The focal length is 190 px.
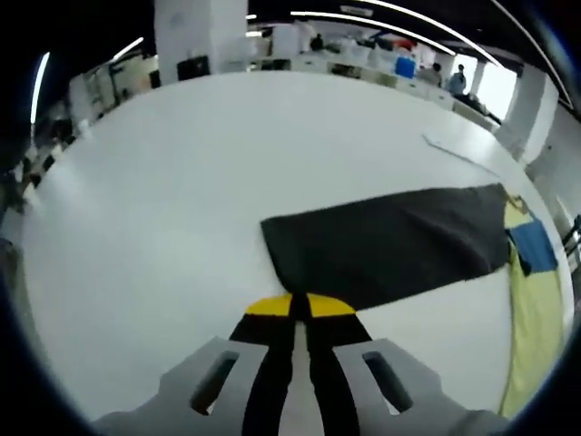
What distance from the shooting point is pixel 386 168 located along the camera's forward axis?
228mm

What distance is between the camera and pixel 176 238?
0.491 feet

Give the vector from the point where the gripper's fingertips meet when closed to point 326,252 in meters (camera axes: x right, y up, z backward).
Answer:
(0.024, 0.020, -0.020)

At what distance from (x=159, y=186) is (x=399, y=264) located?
0.271 m

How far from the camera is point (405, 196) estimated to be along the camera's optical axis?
18.8 centimetres

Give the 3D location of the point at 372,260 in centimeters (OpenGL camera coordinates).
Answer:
(5.8, -3.7, -13.9)

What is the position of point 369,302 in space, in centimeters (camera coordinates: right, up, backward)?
(5.1, -6.3, -12.1)

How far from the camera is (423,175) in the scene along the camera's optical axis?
0.743ft

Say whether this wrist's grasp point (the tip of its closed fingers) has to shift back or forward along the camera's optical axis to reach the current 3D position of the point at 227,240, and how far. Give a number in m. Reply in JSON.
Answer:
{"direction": "forward", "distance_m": 0.028}

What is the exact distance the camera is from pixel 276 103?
1.242ft

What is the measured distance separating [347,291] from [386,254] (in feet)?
0.149

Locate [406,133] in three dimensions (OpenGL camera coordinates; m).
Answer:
(0.215, 0.157, -0.317)

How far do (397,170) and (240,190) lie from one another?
19.7cm

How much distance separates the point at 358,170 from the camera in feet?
0.725

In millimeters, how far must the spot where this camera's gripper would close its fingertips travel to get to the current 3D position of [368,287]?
54

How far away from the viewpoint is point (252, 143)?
0.253 meters

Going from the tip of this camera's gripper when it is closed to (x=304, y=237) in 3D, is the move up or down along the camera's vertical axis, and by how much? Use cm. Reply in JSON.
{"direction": "up", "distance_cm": 3.1}

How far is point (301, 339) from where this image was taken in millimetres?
104

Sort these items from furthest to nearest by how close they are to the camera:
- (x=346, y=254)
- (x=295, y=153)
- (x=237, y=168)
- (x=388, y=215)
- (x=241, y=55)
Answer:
(x=241, y=55) → (x=295, y=153) → (x=237, y=168) → (x=388, y=215) → (x=346, y=254)

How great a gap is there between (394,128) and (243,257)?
36.0 centimetres

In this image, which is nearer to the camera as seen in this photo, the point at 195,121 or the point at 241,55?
the point at 195,121

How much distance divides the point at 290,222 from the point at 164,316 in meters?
0.132

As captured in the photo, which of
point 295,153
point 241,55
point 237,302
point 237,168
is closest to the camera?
point 237,302

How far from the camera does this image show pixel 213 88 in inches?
20.83

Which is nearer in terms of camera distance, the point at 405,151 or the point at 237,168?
the point at 237,168

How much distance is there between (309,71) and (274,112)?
1880 millimetres
